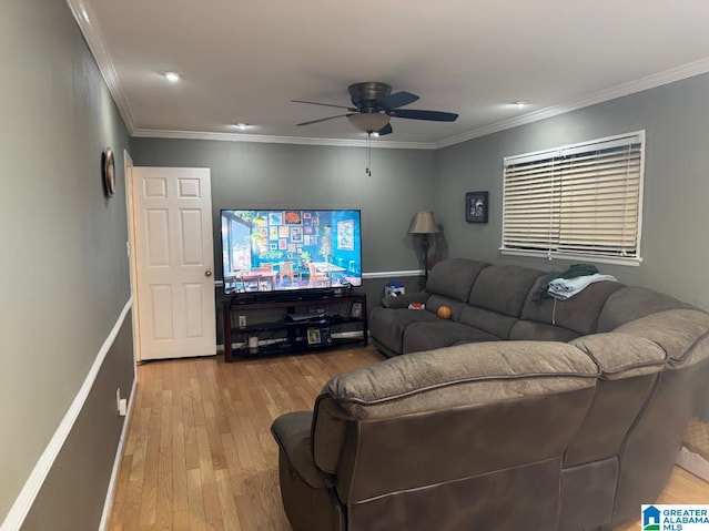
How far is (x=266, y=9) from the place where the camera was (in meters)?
2.17

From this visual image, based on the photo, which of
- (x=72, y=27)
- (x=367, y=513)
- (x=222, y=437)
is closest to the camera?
(x=367, y=513)

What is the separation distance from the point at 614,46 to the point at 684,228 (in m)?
1.32

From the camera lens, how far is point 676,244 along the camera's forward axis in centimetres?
319

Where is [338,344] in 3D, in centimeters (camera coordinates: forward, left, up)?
(543, 18, -90)

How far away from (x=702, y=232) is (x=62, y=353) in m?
3.55

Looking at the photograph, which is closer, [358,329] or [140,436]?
[140,436]

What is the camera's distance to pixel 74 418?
1.73m

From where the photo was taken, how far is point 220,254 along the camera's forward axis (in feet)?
17.2

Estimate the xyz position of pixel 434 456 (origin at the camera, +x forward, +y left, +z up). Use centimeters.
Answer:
(153, -26, -62)

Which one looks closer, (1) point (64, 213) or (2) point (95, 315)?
(1) point (64, 213)

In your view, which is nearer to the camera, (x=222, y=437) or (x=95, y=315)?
(x=95, y=315)

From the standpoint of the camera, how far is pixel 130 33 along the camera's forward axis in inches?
96.0

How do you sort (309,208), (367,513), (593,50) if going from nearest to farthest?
(367,513) → (593,50) → (309,208)

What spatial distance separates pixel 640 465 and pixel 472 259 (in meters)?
3.47

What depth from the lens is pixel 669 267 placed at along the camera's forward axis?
324 cm

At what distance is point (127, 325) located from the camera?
3721mm

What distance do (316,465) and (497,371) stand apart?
68cm

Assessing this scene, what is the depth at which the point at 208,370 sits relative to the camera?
4.68 meters

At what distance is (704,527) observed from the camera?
2.22 m

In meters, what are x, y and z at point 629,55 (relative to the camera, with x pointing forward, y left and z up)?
(2.82, -1.64, 1.25)

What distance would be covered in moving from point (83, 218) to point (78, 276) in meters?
0.32

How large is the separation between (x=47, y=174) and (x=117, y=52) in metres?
1.51
